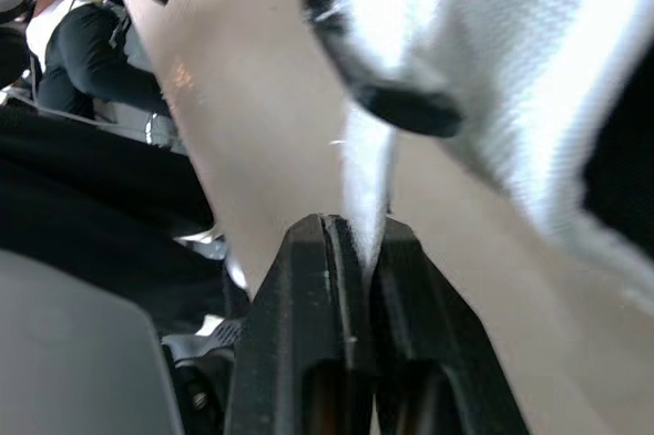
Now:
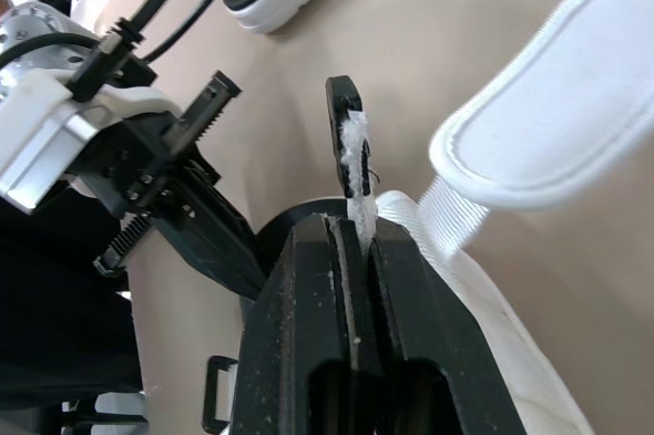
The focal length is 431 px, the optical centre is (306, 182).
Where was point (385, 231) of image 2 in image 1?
on the gripper
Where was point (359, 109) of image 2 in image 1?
moved
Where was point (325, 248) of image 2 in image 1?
on the gripper
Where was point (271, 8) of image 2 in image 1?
out of view
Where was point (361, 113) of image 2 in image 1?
moved
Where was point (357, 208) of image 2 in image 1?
moved
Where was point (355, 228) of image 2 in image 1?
on the gripper
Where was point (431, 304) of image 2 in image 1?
on the gripper
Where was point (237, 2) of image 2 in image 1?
out of view
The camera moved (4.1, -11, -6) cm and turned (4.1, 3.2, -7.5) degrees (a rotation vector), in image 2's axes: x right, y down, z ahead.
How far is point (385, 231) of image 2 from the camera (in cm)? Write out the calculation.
Match in image 1: it moves with the camera, so can't triangulate
Estimated depth ~ 7.7 cm
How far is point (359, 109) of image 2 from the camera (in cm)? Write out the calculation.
Match in image 1: it moved, so can't triangulate
Estimated depth ~ 8.2 cm
